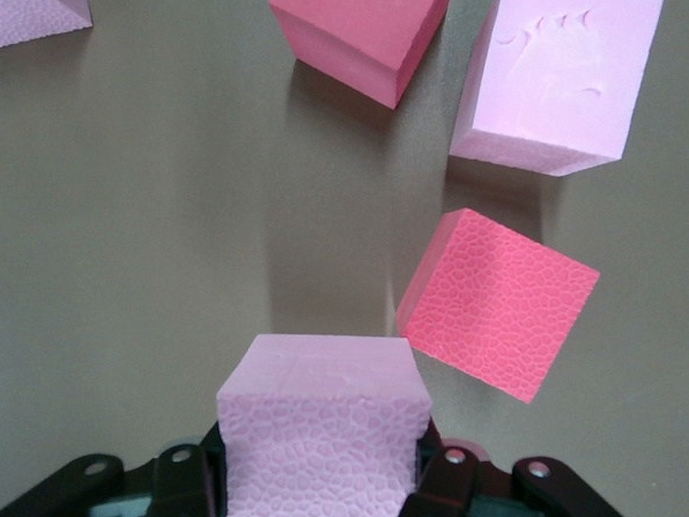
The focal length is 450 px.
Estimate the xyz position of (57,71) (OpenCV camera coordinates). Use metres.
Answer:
(-0.156, -0.102, 0.247)

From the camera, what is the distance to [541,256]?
0.174m

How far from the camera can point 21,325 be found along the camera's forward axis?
260 mm

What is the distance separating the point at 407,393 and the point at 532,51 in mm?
139

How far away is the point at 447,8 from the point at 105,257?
0.227 metres

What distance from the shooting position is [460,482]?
10.1 centimetres

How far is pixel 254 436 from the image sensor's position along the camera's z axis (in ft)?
0.413

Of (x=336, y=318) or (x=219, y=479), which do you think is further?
(x=336, y=318)

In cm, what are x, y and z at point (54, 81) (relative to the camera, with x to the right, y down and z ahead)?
(-15.8, -9.7, 24.8)

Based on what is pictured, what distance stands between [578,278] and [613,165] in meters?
0.091

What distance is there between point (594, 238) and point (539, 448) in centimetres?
11.7

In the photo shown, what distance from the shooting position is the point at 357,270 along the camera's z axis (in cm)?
24.2

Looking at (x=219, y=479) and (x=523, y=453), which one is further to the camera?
(x=523, y=453)

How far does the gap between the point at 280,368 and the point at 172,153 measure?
15.7 cm

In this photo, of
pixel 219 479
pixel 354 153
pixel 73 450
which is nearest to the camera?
pixel 219 479

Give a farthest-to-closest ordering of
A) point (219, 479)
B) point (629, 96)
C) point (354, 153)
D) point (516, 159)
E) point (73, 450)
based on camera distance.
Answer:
point (73, 450)
point (354, 153)
point (516, 159)
point (629, 96)
point (219, 479)

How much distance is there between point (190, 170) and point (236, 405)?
15.9 cm

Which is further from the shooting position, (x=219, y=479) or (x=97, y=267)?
(x=97, y=267)

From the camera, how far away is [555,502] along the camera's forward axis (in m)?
0.094

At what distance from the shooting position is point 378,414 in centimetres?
12.5

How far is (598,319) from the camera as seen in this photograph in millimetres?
233

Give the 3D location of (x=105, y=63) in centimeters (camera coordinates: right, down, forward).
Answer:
(-12.9, -10.6, 24.5)

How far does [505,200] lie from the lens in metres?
0.233
